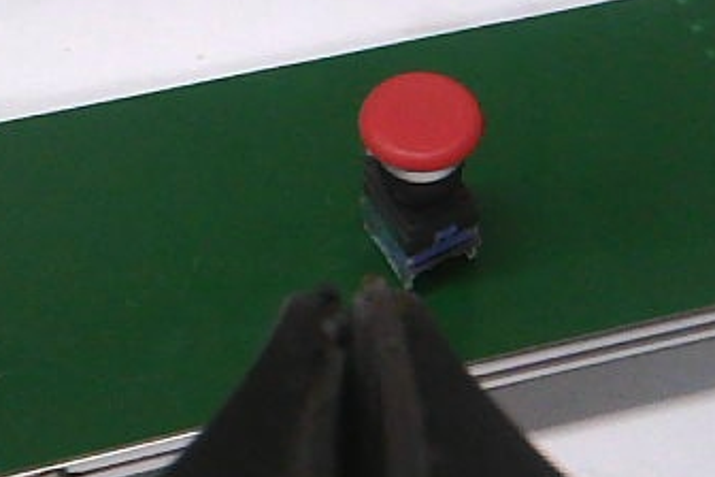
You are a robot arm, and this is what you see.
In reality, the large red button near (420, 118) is 0.038 m wide.
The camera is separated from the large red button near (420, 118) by 0.320 m.
